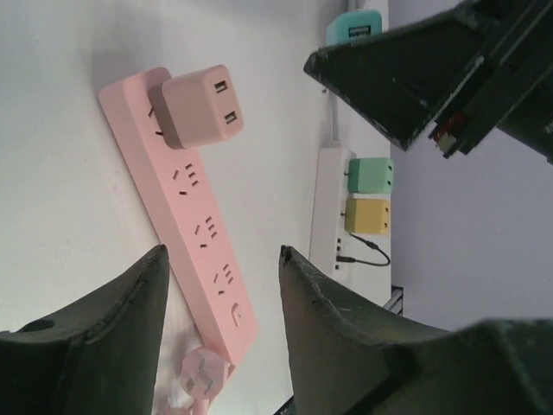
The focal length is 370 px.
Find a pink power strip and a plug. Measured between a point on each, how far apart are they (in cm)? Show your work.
Pink power strip: pixel (168, 170), depth ≈ 23.8 cm
Plug: pixel (193, 99), depth ≈ 21.0 cm
Offset across the image ≈ 4.2 cm
Depth offset = 23.8 - 21.0 = 2.8 cm
Distance = √(offset across the image² + depth offset²) = √(4.2² + 2.8²) = 5.0 cm
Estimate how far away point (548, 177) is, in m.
0.579
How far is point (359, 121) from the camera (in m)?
0.548
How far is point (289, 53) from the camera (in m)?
0.400
